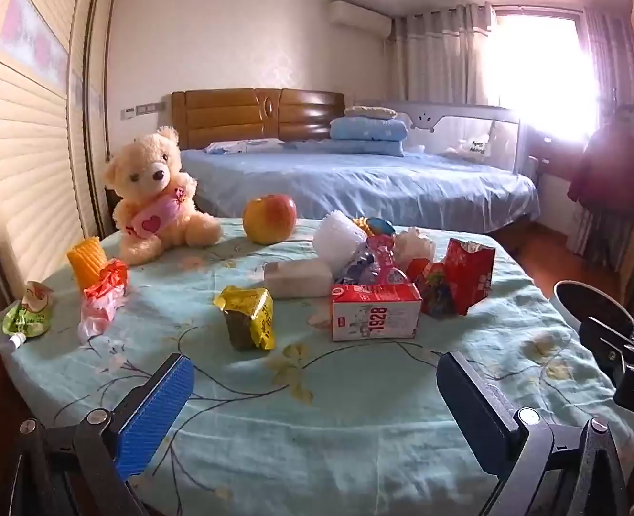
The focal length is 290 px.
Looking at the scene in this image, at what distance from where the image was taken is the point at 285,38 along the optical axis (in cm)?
233.0

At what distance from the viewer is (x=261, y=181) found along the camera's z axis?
0.778 meters

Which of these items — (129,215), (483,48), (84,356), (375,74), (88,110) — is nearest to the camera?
(84,356)

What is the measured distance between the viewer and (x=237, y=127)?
92.21 inches

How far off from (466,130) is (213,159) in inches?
71.60

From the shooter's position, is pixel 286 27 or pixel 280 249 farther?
pixel 286 27

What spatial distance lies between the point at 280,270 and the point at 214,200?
0.830 metres

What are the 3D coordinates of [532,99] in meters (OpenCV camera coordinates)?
(1.977, -1.478, 1.878)

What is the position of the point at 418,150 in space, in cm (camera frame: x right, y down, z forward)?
(87.3, -93.3, 233.2)

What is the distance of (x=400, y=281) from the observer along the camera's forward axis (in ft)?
1.048

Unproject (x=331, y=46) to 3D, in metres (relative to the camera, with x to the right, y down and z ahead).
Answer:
(0.161, -2.297, 2.601)

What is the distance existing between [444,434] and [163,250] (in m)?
0.481

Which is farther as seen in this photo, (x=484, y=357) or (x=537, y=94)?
(x=537, y=94)

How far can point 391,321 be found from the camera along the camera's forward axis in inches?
10.57

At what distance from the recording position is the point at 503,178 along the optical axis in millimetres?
1303

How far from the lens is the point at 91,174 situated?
1.281 metres

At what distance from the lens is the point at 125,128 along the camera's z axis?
6.165 feet

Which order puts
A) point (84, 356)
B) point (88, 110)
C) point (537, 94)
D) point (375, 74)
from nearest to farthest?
point (84, 356) → point (88, 110) → point (537, 94) → point (375, 74)

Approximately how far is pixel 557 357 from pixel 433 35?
3.485 meters

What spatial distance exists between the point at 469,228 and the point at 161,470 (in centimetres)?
115.5

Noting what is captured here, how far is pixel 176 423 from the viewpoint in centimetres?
17.8

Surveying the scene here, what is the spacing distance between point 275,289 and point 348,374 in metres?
0.140
